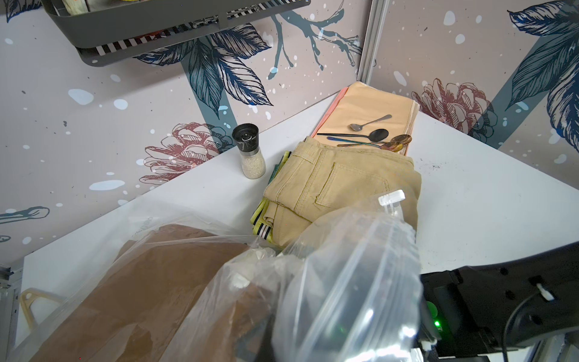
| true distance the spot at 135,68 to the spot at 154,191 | 0.28m |
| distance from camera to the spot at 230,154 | 0.62m |
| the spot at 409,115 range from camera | 0.67m |
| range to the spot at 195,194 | 0.53m |
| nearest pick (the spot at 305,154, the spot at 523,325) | The spot at 523,325 |
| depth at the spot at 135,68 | 0.43m |
